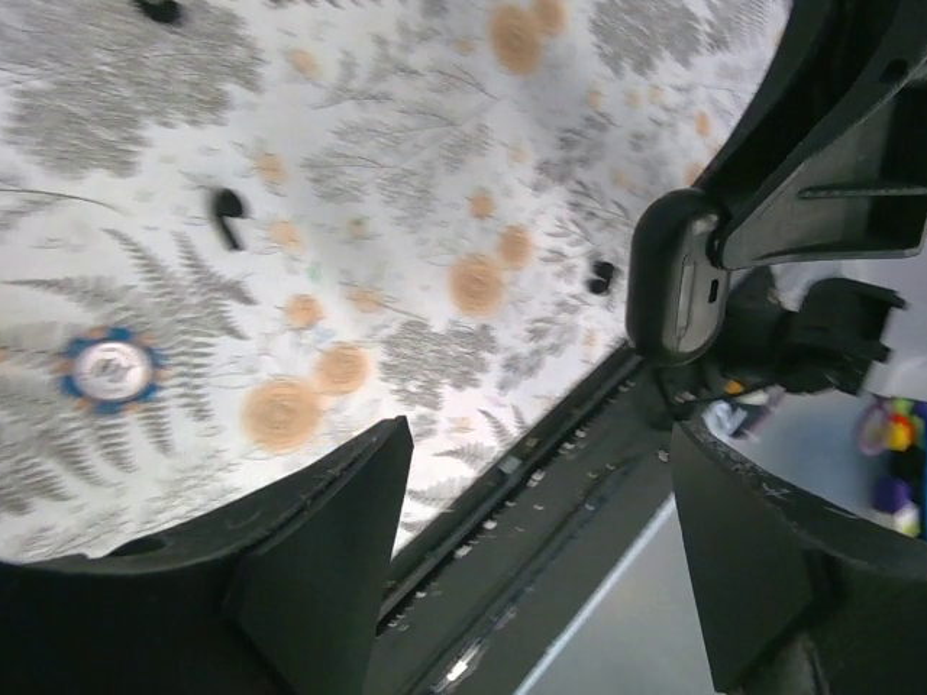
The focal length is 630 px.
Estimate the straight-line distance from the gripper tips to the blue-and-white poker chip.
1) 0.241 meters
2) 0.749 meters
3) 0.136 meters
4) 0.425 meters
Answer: 1
